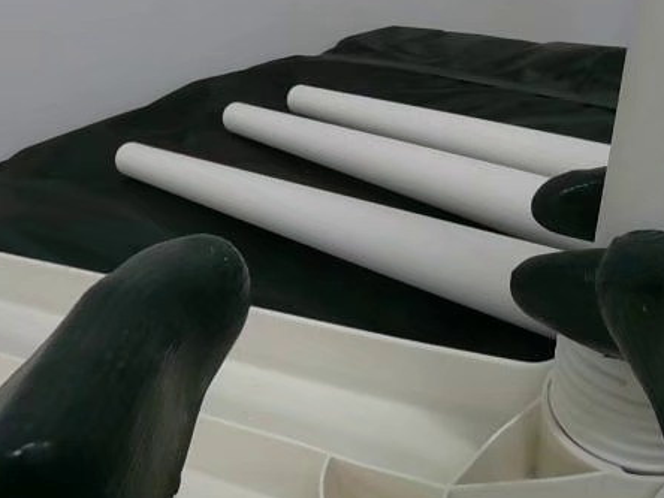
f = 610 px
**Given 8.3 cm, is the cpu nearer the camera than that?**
not in frame

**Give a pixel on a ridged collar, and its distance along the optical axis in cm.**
x=606, y=406, 17 cm

